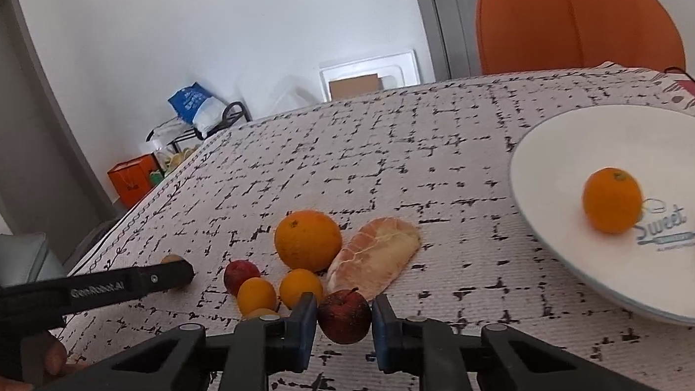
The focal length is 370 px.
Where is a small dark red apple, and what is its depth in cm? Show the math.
Pixel: (345, 314)
Opposite edges: (333, 293), (357, 341)
Size in pixels = √((357 − 333)² + (341 − 293)²) = 54 px
Real size ≈ 1.9 cm
Distance = focal length × real size / size in pixels = 370 × 1.9 / 54 = 13.0 cm
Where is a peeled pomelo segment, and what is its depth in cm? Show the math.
Pixel: (378, 252)
Opposite edges: (350, 239), (393, 279)
Size in pixels = √((393 − 350)² + (279 − 239)²) = 59 px
Real size ≈ 3.4 cm
Distance = focal length × real size / size in pixels = 370 × 3.4 / 59 = 21.3 cm
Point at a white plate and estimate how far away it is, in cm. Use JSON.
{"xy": [653, 269], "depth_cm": 14.4}
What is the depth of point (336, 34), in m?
1.574
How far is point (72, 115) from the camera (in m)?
2.145
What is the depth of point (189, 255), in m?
0.288
